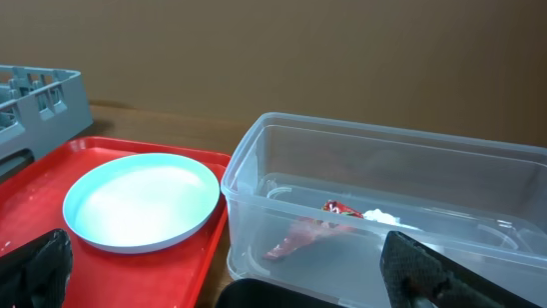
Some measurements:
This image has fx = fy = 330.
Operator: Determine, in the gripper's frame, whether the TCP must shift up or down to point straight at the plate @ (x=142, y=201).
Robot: down
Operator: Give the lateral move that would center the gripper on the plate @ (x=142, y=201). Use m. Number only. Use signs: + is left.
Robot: +0.107
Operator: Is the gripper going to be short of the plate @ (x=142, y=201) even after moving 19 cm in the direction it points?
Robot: yes
